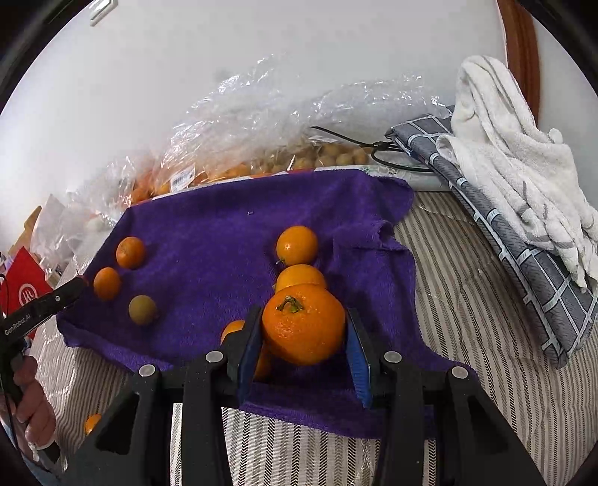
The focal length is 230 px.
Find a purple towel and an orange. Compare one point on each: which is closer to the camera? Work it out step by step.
Purple towel: pixel (210, 240), depth ≈ 23.0 cm
Orange: pixel (304, 317), depth ≈ 9.8 cm
Comparison: 9.8 < 23.0
Closer: orange
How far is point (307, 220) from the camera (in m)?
0.21
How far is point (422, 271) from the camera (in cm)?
16.8
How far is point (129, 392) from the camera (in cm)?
5.0
